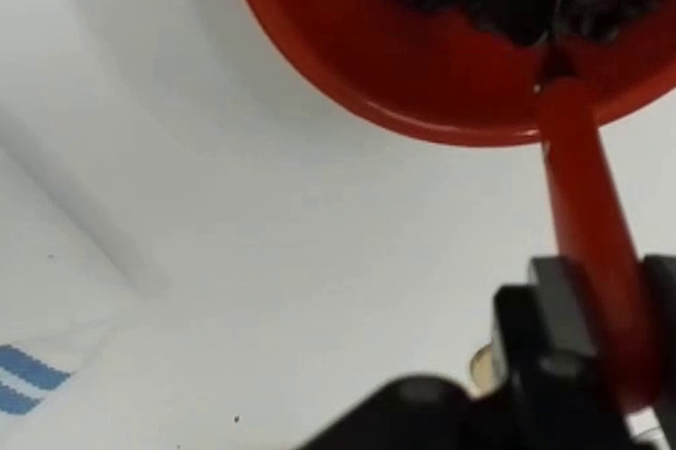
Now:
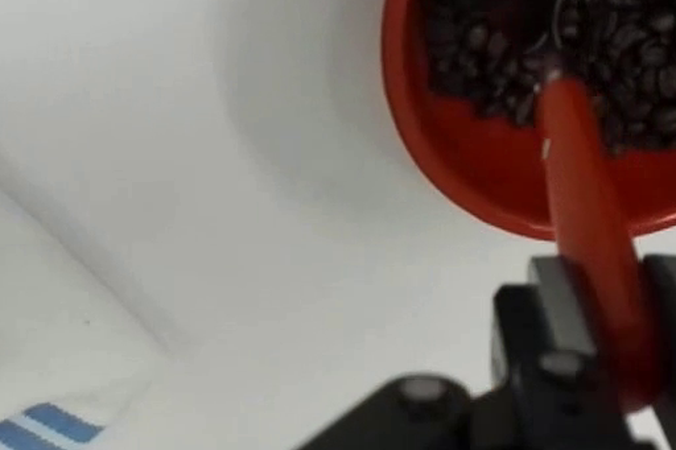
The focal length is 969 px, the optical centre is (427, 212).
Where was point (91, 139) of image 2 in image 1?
[54, 50]
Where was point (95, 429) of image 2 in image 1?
[61, 375]
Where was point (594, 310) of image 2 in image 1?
on the gripper
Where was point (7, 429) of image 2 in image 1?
out of view
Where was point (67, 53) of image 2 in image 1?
out of view
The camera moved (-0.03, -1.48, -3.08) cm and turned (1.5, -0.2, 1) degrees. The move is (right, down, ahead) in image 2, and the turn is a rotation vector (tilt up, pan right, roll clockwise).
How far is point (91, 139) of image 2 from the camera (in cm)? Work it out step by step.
Same point in image 1: (54, 50)
Lens distortion: small
With the camera's turn undone = (54, 50) rotated by (-1.5, 0.2, -1) degrees = (57, 83)
Parallax in y = 83 - 139 = -56 px
Pixels from centre = 83 - 212 = -129 px
Depth = (focal length * move down - pixels from centre * move ahead) / parallax = (969 * (-1.48) - (-129) * (-3.08)) / (-56) = (-1434.12 - 397.32) / (-56) = -1831.44 / (-56) = 32.7 cm
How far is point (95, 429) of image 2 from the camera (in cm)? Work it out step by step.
Same point in image 1: (61, 375)
Lens distortion: small
With the camera's turn undone = (61, 375) rotated by (-1.5, 0.2, -1) degrees = (66, 407)
Parallax in x = 66 - 95 = -29 px
Pixels from centre = 66 - 427 = -361 px
Depth = (focal length * move right - pixels from centre * move ahead) / parallax = (969 * (-0.03) - (-361) * (-3.08)) / (-29) = (-29.07 - 1111.88) / (-29) = -1140.95 / (-29) = 39.3 cm
